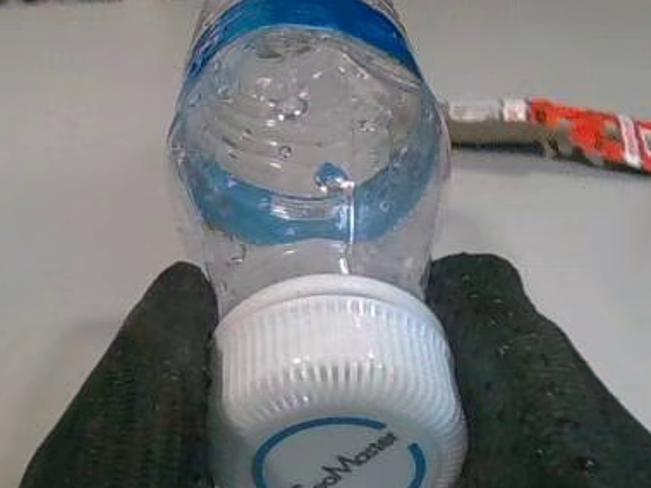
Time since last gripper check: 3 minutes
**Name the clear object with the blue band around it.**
A plastic bottle

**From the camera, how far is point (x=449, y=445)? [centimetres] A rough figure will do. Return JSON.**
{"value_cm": 8}

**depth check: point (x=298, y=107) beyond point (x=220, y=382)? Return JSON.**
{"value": true}

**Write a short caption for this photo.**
Clear bottle between dark gripper fingers

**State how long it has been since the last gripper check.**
3 minutes

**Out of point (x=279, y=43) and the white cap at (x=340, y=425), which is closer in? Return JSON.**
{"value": "white cap at (x=340, y=425)"}

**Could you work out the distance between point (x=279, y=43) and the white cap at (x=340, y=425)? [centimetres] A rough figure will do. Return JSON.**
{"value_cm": 7}

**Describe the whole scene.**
A clear plastic bottle with a blue band and a ribbed white lid is positioned between two dark, textured gripper fingers. Behind it on a pale surface lies a partly visible item with red-orange, white and brownish-grey parts.

